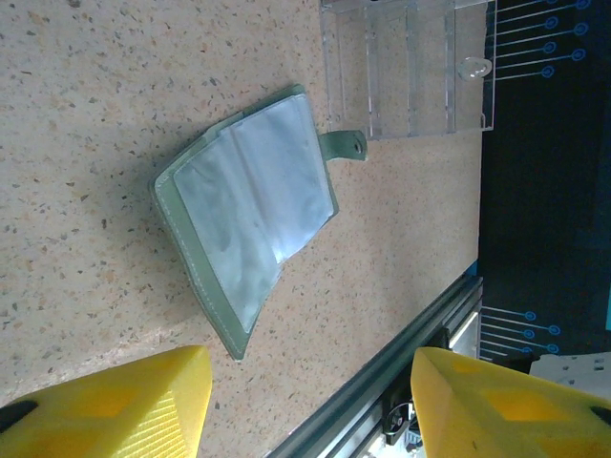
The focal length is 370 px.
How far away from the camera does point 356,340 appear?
358mm

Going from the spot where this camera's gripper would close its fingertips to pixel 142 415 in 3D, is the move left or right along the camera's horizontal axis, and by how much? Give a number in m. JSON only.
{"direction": "left", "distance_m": 0.028}

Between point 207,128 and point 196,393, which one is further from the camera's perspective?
point 207,128

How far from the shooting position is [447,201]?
1.736 ft

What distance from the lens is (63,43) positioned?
0.149 meters

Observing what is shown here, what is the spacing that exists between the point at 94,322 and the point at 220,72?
14.6 cm

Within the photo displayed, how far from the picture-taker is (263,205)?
0.746 ft

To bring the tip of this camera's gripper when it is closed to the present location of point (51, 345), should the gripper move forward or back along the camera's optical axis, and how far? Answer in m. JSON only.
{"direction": "forward", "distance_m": 0.061}

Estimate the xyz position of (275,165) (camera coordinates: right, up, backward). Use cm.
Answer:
(-1.9, 3.9, -23.4)

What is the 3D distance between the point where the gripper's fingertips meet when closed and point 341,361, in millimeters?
262

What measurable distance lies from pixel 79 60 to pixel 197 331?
5.72 inches

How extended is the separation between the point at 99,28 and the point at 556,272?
0.739 meters

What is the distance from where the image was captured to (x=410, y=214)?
0.433 m

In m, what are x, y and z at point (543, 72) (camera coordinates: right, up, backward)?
(0.394, 0.258, -0.607)

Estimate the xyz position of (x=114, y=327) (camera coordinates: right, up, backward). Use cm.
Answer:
(-9.1, -4.7, -17.5)

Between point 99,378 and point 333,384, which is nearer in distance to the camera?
point 99,378

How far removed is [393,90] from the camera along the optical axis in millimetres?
376

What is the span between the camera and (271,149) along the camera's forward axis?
0.231 m

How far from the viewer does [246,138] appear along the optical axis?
8.48 inches

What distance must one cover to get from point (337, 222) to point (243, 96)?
133mm

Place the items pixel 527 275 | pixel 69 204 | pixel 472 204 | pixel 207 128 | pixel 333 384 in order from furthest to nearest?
pixel 527 275 → pixel 472 204 → pixel 333 384 → pixel 207 128 → pixel 69 204

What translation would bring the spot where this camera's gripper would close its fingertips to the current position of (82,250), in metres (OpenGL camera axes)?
(-0.099, 0.025, -0.068)

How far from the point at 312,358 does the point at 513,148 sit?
1.842 feet

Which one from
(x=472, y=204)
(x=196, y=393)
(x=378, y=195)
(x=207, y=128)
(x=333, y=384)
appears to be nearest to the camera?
(x=196, y=393)

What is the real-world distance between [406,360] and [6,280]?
425 mm

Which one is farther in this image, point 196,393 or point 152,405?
point 196,393

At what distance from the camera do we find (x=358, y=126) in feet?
1.080
